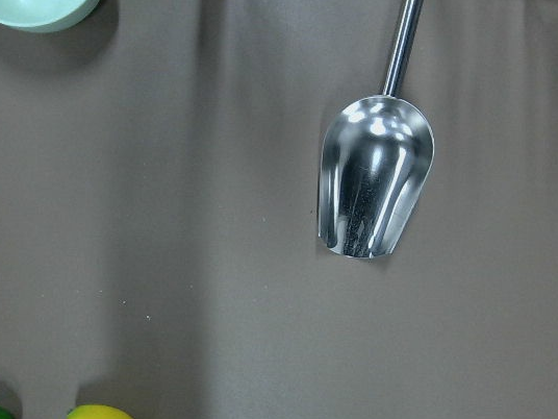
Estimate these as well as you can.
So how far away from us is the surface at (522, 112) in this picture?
47 centimeters from the camera.
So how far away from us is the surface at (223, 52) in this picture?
46 centimeters from the camera.
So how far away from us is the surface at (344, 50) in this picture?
47 centimeters from the camera.
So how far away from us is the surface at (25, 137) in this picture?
45 centimeters from the camera.
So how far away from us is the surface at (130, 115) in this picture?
46 centimeters from the camera.
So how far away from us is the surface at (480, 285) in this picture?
46 centimeters from the camera.
